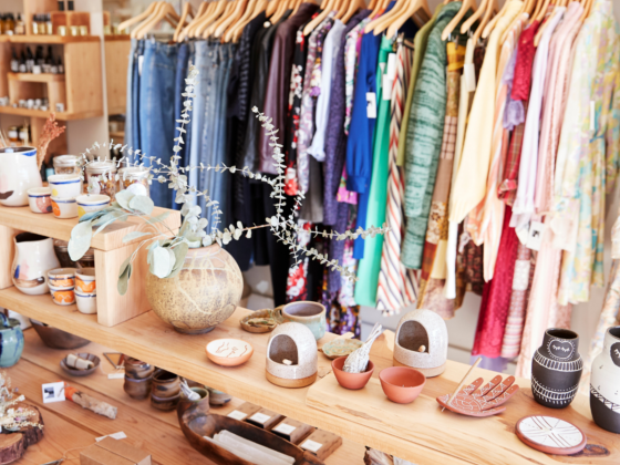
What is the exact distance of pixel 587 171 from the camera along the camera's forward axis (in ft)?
8.15

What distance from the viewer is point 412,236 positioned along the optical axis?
280 centimetres

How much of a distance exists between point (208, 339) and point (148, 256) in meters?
0.26

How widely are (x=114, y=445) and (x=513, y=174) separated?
1.75 meters

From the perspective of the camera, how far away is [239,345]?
1.35 m

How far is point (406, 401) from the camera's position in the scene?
114 centimetres

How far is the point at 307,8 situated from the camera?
117 inches

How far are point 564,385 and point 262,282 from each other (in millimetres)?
2747

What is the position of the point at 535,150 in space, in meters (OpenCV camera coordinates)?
(0.82, -0.30, 2.50)

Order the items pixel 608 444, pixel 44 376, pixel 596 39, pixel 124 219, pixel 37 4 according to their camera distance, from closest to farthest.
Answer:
pixel 608 444, pixel 124 219, pixel 44 376, pixel 596 39, pixel 37 4

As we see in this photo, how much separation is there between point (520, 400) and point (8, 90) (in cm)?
408

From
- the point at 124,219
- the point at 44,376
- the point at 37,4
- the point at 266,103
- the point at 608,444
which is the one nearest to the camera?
the point at 608,444

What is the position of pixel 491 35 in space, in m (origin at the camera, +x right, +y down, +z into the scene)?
(0.66, -0.72, 2.49)

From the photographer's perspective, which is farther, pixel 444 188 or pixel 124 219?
pixel 444 188

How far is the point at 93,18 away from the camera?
12.6ft

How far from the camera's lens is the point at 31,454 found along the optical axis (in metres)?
1.58

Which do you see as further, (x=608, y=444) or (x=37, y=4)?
(x=37, y=4)

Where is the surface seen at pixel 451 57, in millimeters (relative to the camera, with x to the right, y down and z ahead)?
(534, -670, 2558)

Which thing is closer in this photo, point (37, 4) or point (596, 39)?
point (596, 39)

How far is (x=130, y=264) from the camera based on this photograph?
132cm

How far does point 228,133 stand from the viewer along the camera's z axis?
3.11 metres

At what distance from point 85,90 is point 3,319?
2.19 meters

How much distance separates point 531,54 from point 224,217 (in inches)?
61.6
